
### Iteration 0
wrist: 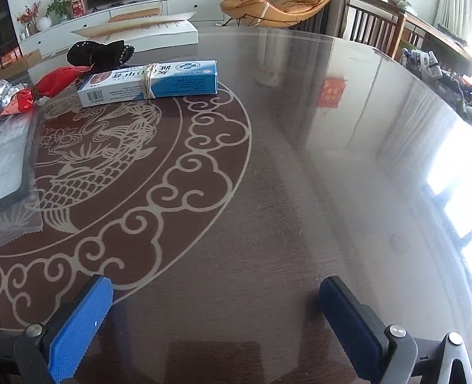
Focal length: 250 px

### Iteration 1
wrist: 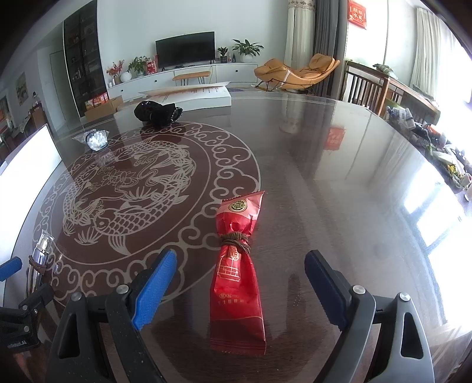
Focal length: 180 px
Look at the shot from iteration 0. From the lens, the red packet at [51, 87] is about 0.190 m away.
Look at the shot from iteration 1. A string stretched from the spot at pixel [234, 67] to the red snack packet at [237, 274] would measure 2.807 m.
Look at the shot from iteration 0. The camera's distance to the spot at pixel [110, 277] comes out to 0.108 m.
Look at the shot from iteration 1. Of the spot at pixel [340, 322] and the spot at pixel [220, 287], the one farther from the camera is the spot at pixel [220, 287].
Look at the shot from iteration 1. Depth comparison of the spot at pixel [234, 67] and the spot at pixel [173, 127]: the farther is the spot at pixel [234, 67].
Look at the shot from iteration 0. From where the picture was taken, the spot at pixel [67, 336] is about 0.058 m away.
